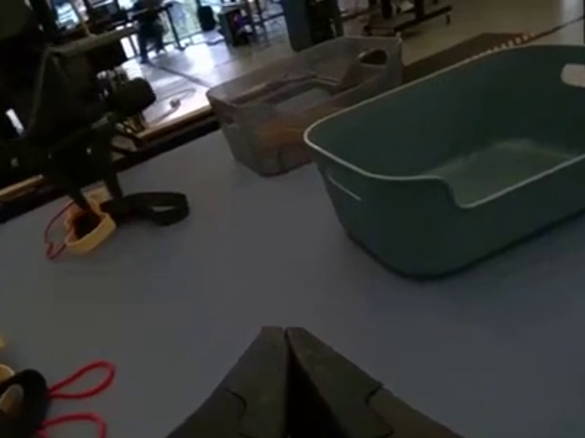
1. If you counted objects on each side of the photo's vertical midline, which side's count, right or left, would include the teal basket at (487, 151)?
Right.
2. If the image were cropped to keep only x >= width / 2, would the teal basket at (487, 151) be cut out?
No.
